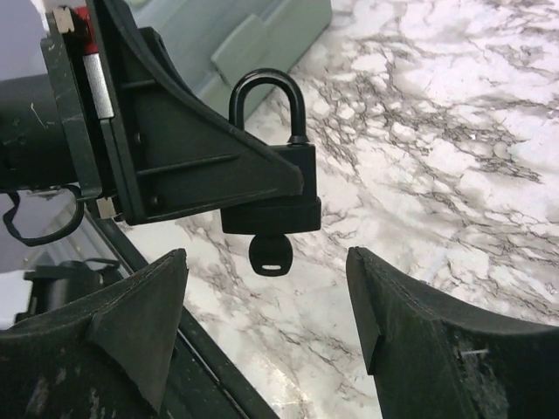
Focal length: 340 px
nearer to lens (point (496, 106) / point (353, 116)): point (496, 106)
point (305, 28) depth value: 548 mm
point (120, 394) depth value: 87 mm
point (523, 326) z-depth: 64 mm
farther from camera (point (59, 85) vs point (229, 404)): point (229, 404)
point-to-point distance point (229, 404)–point (496, 106): 484 mm
